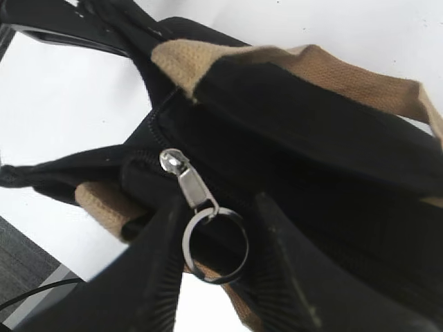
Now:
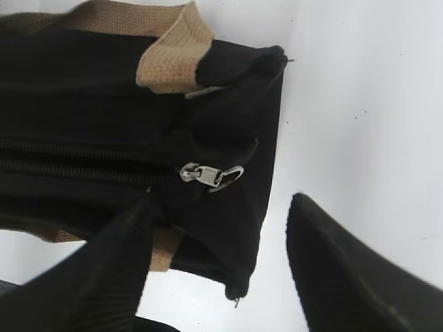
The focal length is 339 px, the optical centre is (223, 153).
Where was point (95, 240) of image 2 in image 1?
on the gripper
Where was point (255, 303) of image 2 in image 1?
out of view
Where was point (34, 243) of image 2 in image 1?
[113, 242]
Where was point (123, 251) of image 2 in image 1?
on the gripper
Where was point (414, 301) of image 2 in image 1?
on the gripper
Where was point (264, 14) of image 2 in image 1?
out of view
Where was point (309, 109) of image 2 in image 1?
out of view
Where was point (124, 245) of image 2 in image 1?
on the gripper
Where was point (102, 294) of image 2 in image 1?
on the gripper
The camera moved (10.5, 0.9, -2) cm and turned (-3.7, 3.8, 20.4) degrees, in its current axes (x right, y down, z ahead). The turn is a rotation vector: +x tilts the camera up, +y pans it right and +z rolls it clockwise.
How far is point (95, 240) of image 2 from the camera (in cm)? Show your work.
Match in image 1: it moves with the camera, so can't triangulate
Depth by eye ≈ 8.9 cm
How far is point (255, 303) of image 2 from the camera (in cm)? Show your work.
Match in image 1: out of view, so can't triangulate
Depth by eye ≈ 36.0 cm
